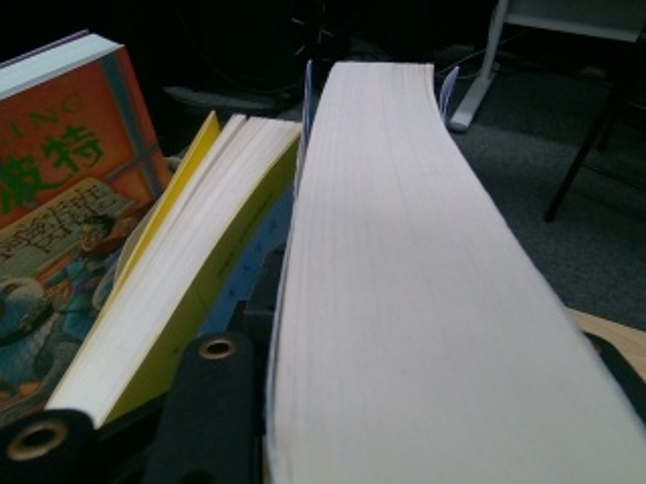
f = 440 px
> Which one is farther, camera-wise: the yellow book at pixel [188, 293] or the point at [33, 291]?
the point at [33, 291]
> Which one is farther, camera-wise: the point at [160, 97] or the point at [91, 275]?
the point at [160, 97]
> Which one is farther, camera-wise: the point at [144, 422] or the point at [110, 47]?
the point at [110, 47]
